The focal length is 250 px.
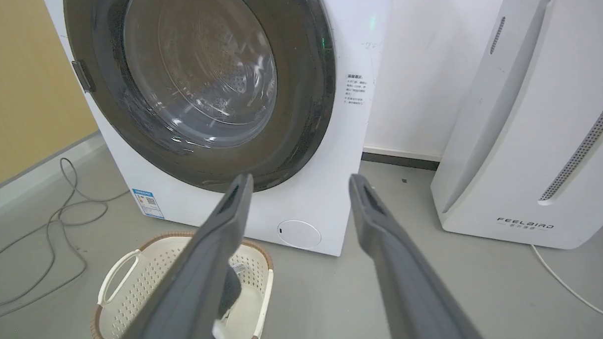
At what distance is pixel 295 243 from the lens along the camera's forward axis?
25.62 inches

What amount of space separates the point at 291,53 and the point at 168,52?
0.274m

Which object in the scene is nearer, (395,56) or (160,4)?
(160,4)

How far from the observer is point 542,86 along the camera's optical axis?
1.480ft

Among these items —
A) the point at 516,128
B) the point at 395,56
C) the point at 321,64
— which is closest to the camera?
the point at 321,64

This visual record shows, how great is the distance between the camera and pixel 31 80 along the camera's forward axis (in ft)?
2.625

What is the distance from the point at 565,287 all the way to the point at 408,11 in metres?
0.865

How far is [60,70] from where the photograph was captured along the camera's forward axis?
0.886m

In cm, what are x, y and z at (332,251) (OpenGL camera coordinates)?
(8.2, -21.4, -64.0)

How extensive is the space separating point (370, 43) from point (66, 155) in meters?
1.261

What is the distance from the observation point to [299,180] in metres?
0.518

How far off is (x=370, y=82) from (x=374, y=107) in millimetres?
563

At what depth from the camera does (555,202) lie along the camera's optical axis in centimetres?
58.9

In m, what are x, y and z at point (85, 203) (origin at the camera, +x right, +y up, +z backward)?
(-0.750, -0.119, -0.821)

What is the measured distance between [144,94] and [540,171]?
0.882 m

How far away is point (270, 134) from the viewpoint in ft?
1.446

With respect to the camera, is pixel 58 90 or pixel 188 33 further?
pixel 58 90

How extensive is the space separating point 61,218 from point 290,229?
2.526 ft

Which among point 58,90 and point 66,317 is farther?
point 58,90

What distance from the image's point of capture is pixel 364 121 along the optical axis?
410 millimetres

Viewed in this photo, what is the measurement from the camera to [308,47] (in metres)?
0.333

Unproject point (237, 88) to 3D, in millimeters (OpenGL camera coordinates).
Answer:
(-125, 158, -475)

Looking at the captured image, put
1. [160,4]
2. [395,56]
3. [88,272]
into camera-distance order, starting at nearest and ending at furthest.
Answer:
1. [160,4]
2. [88,272]
3. [395,56]
